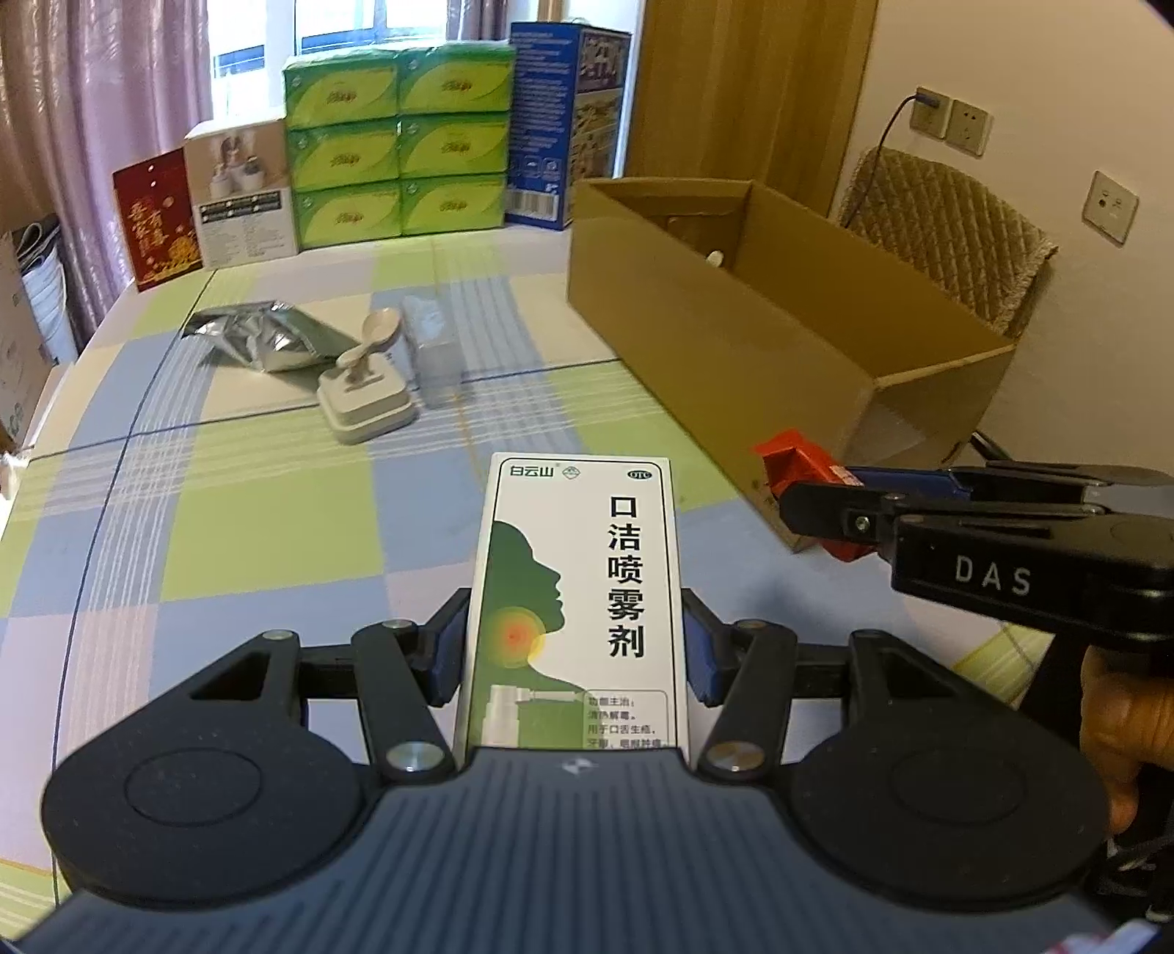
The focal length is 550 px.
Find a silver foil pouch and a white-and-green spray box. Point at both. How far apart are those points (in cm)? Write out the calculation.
Silver foil pouch: pixel (268, 338), depth ≈ 38.6 cm
White-and-green spray box: pixel (577, 601), depth ≈ 13.5 cm
Offset in the image plane ≈ 28.5 cm
Depth offset = 38.6 - 13.5 = 25.1 cm
Straight-line distance = √(offset in the image plane² + depth offset²) = √(28.5² + 25.1²) = 38.0 cm
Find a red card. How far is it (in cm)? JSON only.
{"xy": [158, 219], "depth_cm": 46.9}
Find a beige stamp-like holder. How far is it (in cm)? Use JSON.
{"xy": [366, 400], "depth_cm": 36.1}
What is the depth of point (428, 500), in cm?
33.6
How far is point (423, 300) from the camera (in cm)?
51.6
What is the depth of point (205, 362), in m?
0.42
